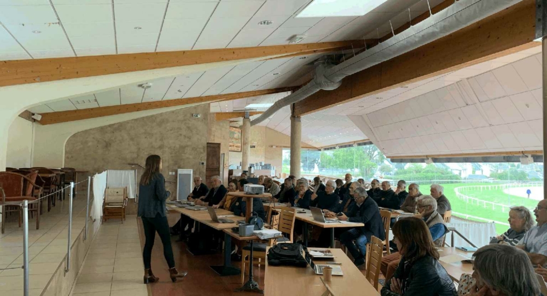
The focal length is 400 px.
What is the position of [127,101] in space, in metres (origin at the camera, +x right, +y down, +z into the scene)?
(-4.14, -1.33, 11.26)

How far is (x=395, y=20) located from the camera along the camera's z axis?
702 cm

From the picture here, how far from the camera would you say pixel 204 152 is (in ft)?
44.3

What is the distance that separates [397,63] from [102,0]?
5.93 meters

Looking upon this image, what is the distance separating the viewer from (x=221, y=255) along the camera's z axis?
6785 millimetres

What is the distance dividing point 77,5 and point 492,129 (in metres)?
9.99

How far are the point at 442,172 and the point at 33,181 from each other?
41.5 feet

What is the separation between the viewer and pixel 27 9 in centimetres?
432

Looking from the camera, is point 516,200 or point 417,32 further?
point 516,200

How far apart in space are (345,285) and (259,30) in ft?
14.6

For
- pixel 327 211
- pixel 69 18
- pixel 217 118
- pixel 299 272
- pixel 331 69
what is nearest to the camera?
pixel 299 272

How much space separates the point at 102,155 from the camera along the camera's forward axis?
41.8 ft

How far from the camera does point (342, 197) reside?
34.0ft

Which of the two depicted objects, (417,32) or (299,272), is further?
(417,32)

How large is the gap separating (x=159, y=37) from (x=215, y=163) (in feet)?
34.4

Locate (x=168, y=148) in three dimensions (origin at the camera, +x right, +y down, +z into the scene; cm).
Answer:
(-351, 1, 1327)

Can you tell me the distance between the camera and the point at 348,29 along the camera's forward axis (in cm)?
719

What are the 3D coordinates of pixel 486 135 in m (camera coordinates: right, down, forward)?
(5.83, -0.34, 10.88)

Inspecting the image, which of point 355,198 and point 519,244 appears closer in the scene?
point 519,244

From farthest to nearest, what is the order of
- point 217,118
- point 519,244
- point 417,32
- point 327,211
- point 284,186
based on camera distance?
point 217,118 → point 284,186 → point 327,211 → point 417,32 → point 519,244

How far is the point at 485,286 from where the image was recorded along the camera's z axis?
6.20ft

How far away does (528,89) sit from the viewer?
8.05 meters

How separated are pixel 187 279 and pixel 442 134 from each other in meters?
9.92
